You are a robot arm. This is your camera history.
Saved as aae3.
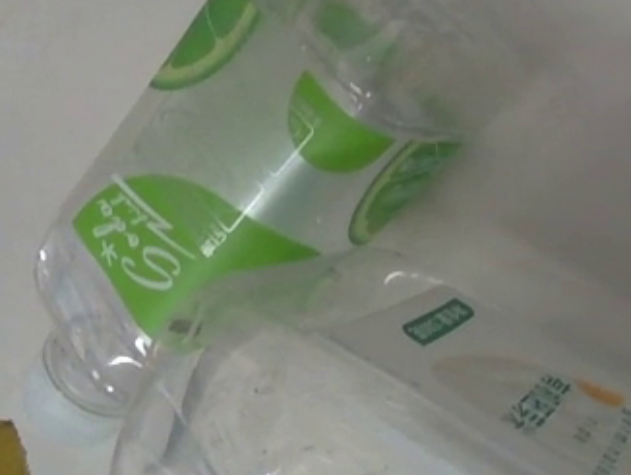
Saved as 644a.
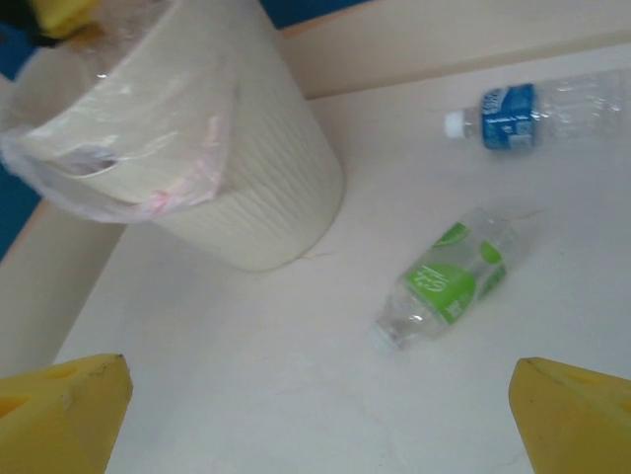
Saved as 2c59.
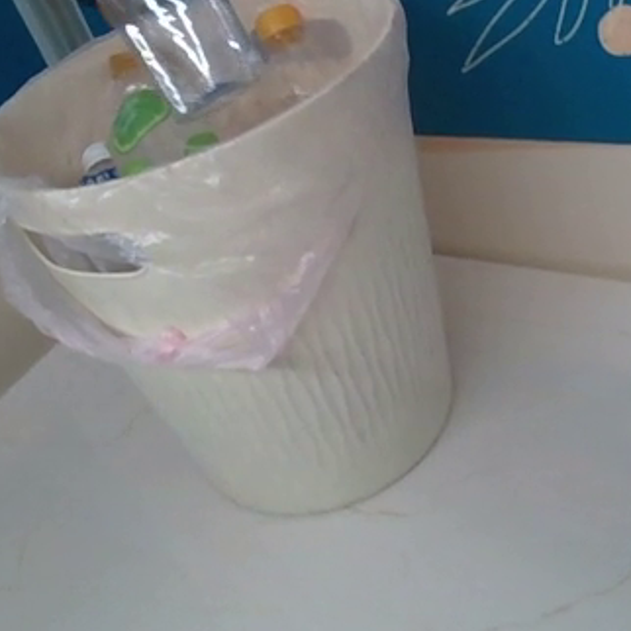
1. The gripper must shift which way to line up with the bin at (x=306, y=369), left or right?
Left.
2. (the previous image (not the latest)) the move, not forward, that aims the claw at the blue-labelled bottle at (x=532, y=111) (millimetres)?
Right 209mm and up 13mm.
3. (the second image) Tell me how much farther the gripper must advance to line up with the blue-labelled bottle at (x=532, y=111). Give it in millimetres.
323mm.
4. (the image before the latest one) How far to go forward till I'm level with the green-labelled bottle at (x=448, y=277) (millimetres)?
213mm.
